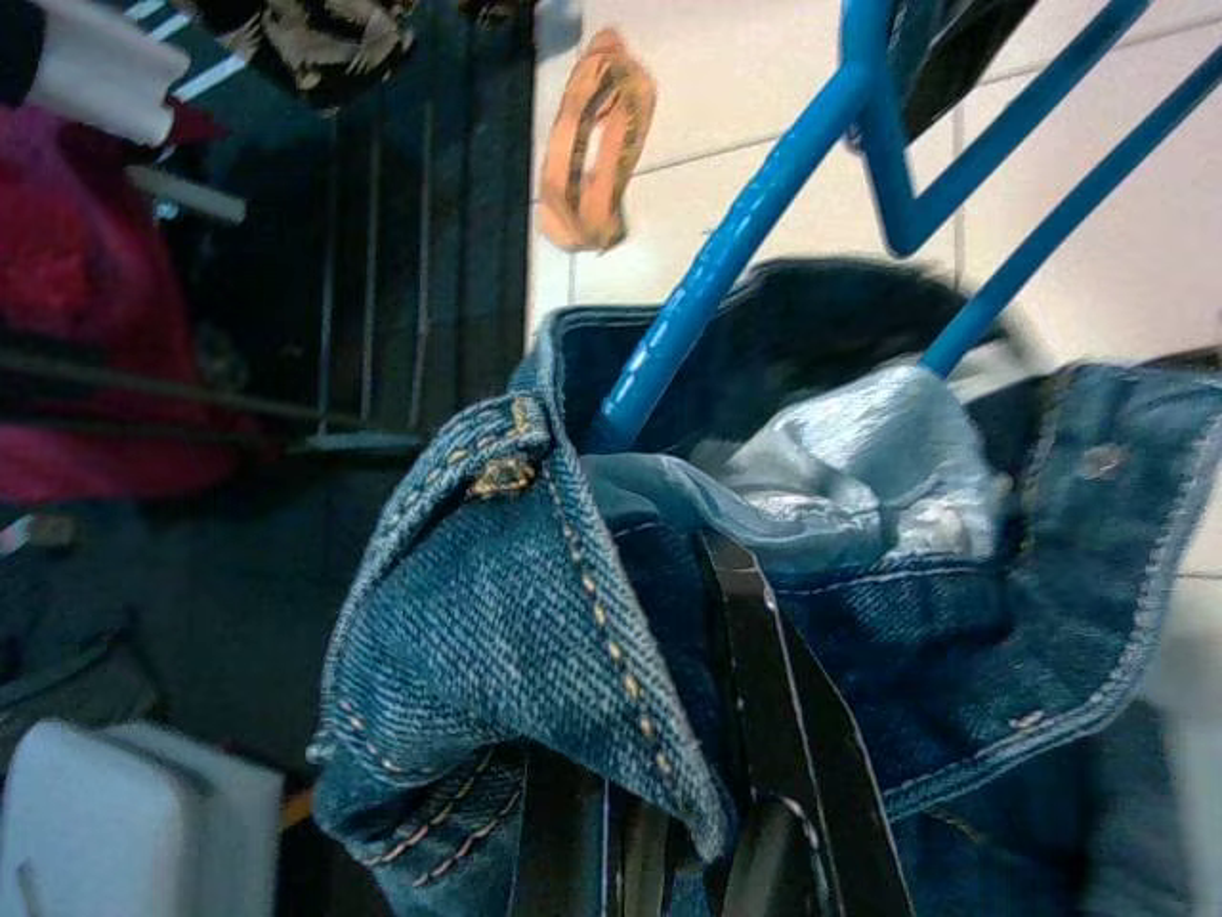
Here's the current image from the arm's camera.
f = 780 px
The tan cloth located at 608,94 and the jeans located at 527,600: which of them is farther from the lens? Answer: tan cloth
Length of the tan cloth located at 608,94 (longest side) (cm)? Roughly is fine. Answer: 33
